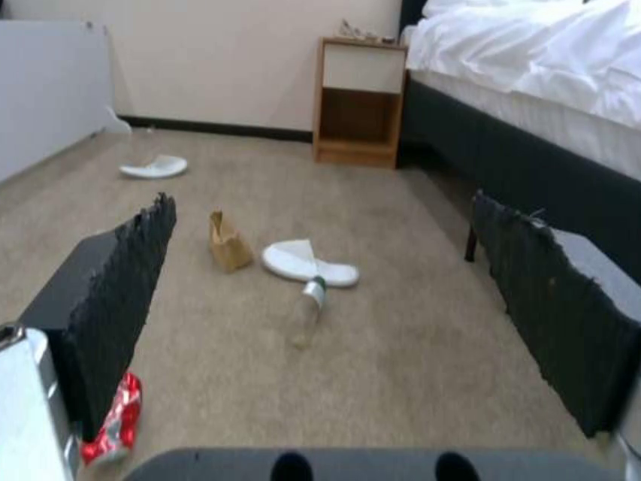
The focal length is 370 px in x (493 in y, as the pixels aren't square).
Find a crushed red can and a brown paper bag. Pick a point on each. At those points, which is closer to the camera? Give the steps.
Crushed red can: pixel (113, 442), depth ≈ 51.7 cm
Brown paper bag: pixel (231, 250), depth ≈ 95.0 cm
Depths: 51.7 < 95.0
Answer: crushed red can
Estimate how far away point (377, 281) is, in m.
0.99
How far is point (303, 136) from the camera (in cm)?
206.7
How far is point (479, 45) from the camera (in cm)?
104.4
